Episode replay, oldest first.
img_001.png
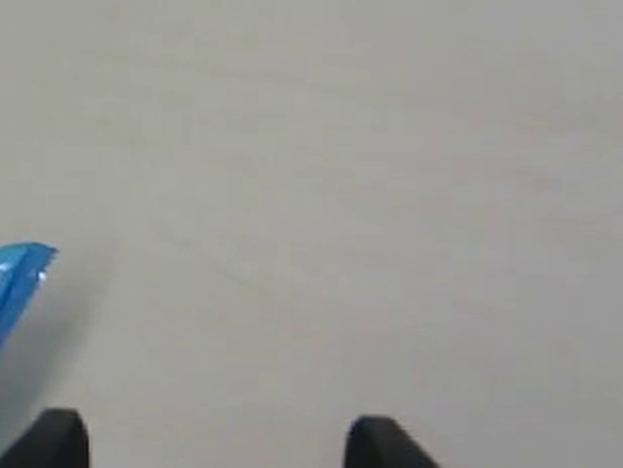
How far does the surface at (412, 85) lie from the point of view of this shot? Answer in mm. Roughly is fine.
398mm.
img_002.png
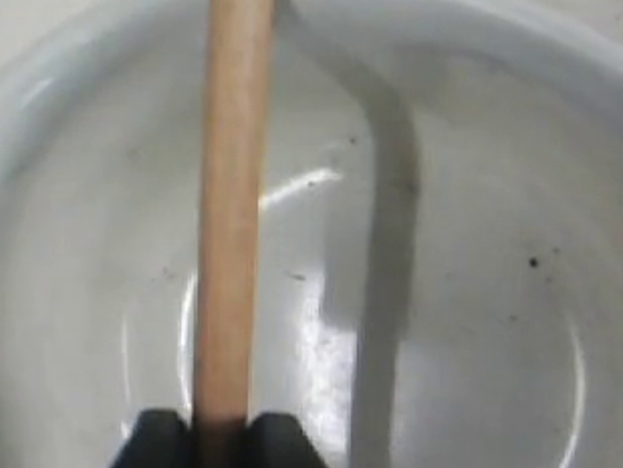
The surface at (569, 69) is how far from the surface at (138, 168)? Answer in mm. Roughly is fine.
73mm.
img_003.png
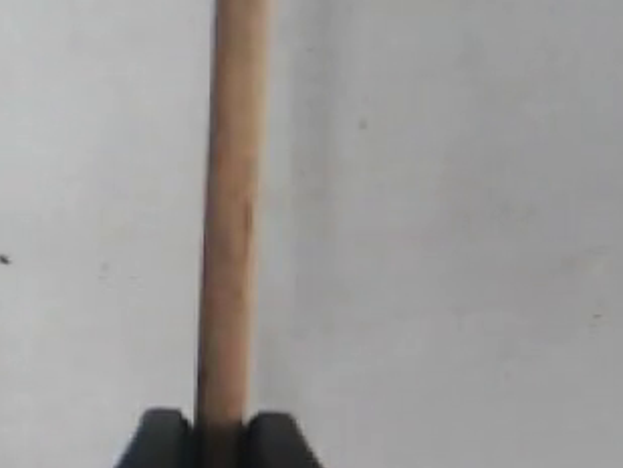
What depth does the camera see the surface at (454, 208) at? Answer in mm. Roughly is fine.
151mm.
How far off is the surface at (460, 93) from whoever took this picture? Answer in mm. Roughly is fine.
147mm.
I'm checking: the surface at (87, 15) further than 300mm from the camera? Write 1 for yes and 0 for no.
0
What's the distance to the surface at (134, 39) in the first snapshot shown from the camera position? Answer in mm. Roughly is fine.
386mm.
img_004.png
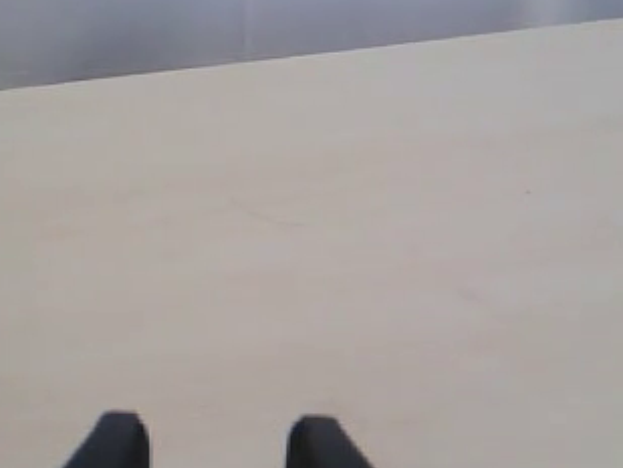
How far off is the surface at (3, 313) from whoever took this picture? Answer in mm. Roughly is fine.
452mm.
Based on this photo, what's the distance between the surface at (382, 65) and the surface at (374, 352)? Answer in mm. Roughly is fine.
318mm.
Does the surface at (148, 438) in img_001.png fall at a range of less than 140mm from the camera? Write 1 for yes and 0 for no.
0
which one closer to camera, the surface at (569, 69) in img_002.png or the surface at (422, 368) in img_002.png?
The surface at (569, 69) in img_002.png.
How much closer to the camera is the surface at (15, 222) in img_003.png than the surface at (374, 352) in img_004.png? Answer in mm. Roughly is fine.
285mm.
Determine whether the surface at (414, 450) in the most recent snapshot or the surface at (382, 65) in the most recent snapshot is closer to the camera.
The surface at (414, 450) in the most recent snapshot.
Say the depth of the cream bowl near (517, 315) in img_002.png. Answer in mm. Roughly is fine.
164mm.
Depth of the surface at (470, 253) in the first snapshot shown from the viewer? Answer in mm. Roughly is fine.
362mm.
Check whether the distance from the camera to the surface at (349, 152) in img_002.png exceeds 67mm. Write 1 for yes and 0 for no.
1
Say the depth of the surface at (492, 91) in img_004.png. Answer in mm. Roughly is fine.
661mm.
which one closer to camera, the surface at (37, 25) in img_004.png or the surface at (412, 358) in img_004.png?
The surface at (412, 358) in img_004.png.
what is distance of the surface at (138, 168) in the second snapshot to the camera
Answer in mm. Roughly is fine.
157mm.
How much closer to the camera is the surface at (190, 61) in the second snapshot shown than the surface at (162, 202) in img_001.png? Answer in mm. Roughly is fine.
213mm.
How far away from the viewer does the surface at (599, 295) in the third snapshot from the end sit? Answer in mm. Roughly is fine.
161mm.
